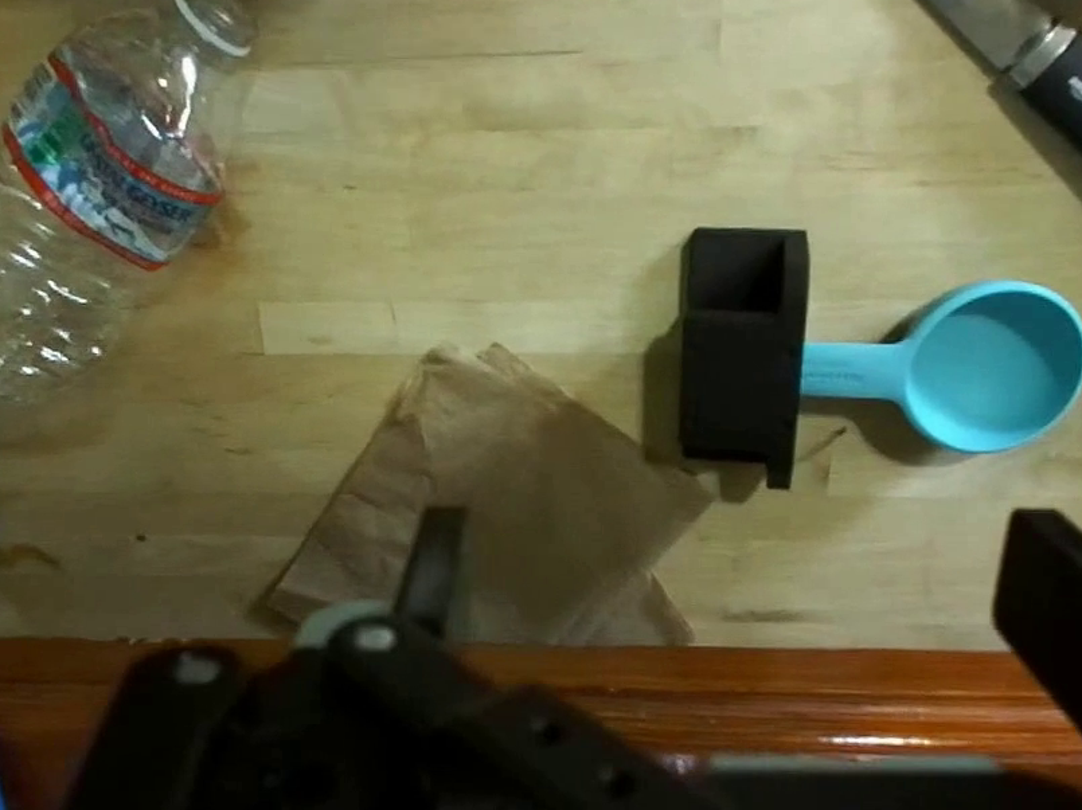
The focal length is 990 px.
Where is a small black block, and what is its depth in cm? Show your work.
Location: (743, 357)
Endpoints: (731, 462), (748, 229)
Span in the image = sqrt((748 - 731)^2 + (462 - 229)^2) = 234 px
Real span ≈ 9.2 cm
Distance = focal length * real span / span in the image = 990 * 9.2 / 234 = 38.9 cm
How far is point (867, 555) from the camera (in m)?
0.453
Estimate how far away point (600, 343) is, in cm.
41.5
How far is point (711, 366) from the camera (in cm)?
37.8
